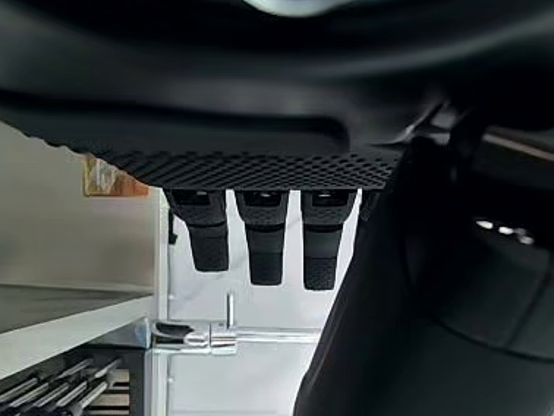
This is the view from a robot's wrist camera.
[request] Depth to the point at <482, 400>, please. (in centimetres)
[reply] Approx. 6.2 cm.
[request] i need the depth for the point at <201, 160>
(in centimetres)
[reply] Approx. 8.8 cm.
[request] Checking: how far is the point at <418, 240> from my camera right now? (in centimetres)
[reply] Approx. 6.1 cm.
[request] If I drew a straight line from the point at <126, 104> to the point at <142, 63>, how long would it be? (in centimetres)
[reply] Approx. 0.8 cm.
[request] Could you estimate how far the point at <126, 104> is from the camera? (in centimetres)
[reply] Approx. 6.6 cm.
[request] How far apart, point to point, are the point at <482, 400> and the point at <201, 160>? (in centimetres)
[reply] Approx. 6.4 cm.
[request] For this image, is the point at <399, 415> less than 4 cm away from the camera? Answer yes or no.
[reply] No.
